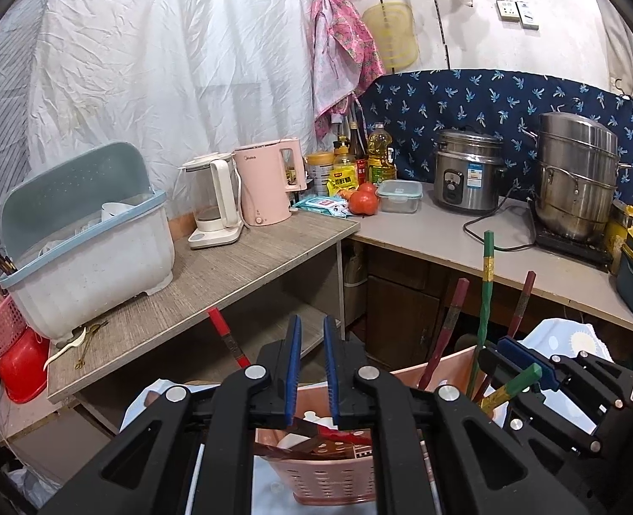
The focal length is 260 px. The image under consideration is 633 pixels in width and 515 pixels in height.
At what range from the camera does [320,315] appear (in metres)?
0.889

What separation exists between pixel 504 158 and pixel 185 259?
3.833 feet

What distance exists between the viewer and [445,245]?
0.589 metres

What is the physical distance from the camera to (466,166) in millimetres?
662

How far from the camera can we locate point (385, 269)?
2.699 feet

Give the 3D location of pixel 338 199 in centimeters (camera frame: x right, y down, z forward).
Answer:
(7.5, -19.2, 84.7)

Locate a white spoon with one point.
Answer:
[65,348]

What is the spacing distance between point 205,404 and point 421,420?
0.066 metres

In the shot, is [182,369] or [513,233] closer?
[513,233]

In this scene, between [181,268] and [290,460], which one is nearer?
[290,460]

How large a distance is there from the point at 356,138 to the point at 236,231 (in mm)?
635

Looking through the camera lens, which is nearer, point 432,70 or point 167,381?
point 167,381

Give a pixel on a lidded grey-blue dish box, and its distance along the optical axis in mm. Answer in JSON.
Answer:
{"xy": [91, 254], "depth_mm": 322}

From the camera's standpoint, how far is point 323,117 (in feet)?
3.372

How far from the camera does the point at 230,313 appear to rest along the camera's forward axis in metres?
0.896

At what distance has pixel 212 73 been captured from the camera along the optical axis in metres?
0.637

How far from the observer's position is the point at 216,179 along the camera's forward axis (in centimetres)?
58.3

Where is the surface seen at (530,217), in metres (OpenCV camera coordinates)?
(0.770, -0.140, 0.693)

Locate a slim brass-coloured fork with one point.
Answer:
[87, 341]

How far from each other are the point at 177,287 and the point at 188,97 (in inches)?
21.03

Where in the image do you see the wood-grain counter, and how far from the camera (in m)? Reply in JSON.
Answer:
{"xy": [235, 276], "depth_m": 0.503}
